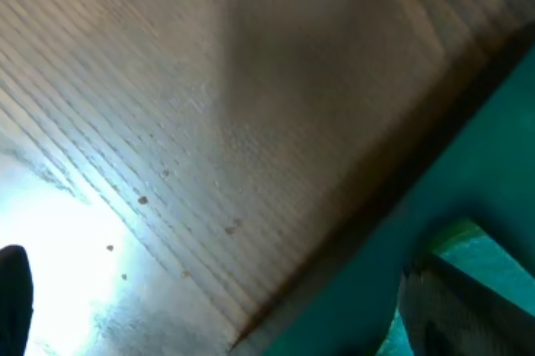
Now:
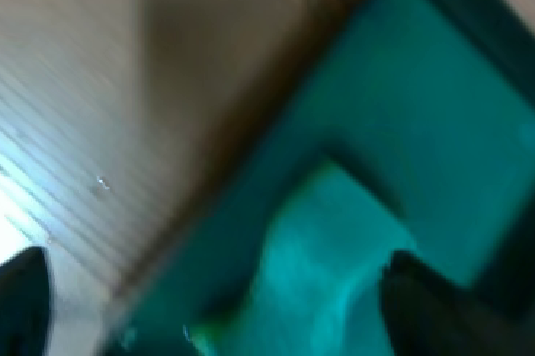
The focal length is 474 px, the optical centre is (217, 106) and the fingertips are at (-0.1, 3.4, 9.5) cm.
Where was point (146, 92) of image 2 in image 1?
[285, 139]
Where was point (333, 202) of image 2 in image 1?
[475, 267]
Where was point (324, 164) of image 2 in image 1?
[464, 225]
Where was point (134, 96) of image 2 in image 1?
[274, 142]
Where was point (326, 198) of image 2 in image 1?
[467, 261]
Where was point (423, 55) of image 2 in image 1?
out of view
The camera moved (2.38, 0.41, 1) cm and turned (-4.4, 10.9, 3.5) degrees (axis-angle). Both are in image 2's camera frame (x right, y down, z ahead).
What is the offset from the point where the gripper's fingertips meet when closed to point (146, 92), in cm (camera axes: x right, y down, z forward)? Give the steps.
Match in image 1: (285, 139)
Lens distortion: small
Without the rotation = (285, 139) rotated by (4.4, -10.9, -3.5) degrees = (195, 101)
Shift in x = 195 - 146 = 49 px
Pixels from centre = 195 - 217 = -22 px
Depth = (focal length * move right - pixels from centre * move ahead) / shift = (474 * 2.38 - (-22) * 1) / 49 = (1128.12 - (-22)) / 49 = 1150.12 / 49 = 23.5 cm
Right of the camera = (x - centre x) * depth / focal length = (146 - 217) * 23.5 / 474 = -3.5 cm
Down from the camera = (y - centre y) * depth / focal length = (92 - 106) * 23.5 / 474 = -0.7 cm
Offset = (right, down, depth) - fingertips = (-3.5, -0.7, 23.5) - (-0.1, 3.4, 9.5) = (-3.4, -4.1, 14.0) cm
If I closed now, would that point be between the fingertips? no
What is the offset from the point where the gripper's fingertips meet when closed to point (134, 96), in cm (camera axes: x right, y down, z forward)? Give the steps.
Match in image 1: (274, 142)
Lens distortion: small
Without the rotation = (274, 142) rotated by (4.4, -10.9, -3.5) degrees = (184, 105)
Shift in x = 184 - 134 = 50 px
Pixels from centre = 184 - 217 = -33 px
Depth = (focal length * move right - pixels from centre * move ahead) / shift = (474 * 2.38 - (-33) * 1) / 50 = (1128.12 - (-33)) / 50 = 1161.12 / 50 = 23.2 cm
Right of the camera = (x - centre x) * depth / focal length = (134 - 217) * 23.2 / 474 = -4.1 cm
Down from the camera = (y - centre y) * depth / focal length = (96 - 106) * 23.2 / 474 = -0.5 cm
Offset = (right, down, depth) - fingertips = (-4.1, -0.5, 23.2) - (-0.1, 3.4, 9.5) = (-4.0, -3.9, 13.7) cm
If I closed now, would that point be between the fingertips? no
